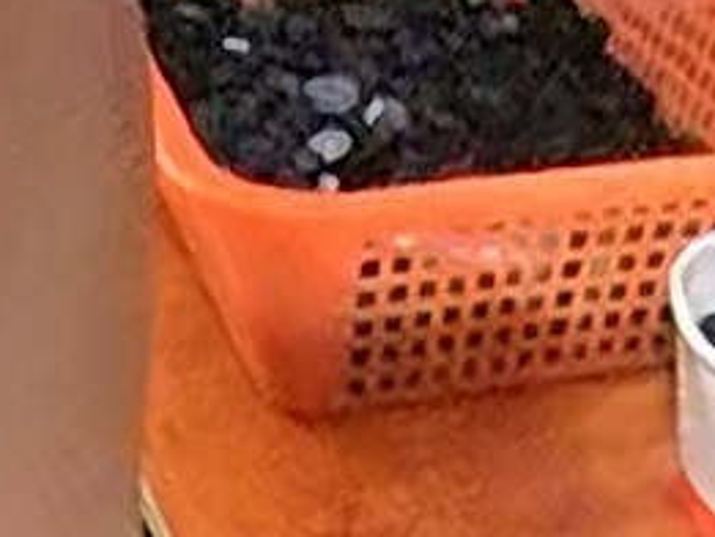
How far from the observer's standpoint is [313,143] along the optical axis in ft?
2.245

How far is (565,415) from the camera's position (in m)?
0.602

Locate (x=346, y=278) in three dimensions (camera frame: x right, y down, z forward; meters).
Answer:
(-0.003, 0.003, 0.561)

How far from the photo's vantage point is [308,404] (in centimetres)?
58.1

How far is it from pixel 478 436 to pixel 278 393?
65 millimetres

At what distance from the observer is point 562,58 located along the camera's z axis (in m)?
0.799

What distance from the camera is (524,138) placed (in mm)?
778

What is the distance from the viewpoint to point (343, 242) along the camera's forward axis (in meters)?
0.557

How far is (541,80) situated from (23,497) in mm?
534

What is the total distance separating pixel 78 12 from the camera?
1.212 feet

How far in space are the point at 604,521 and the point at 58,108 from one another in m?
0.264

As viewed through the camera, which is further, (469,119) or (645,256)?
(469,119)

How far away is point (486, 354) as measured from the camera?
0.593m

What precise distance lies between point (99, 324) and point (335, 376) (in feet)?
0.833

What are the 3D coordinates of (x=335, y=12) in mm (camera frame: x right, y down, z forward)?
(-9, -110, 813)

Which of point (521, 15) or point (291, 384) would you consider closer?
point (291, 384)

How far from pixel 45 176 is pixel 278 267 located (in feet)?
0.727

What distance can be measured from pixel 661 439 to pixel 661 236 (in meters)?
0.065

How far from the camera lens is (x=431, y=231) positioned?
0.556 meters

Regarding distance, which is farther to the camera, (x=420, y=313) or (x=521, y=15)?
(x=521, y=15)

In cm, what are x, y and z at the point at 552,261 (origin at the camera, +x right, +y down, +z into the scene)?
(6.0, -0.2, 57.5)
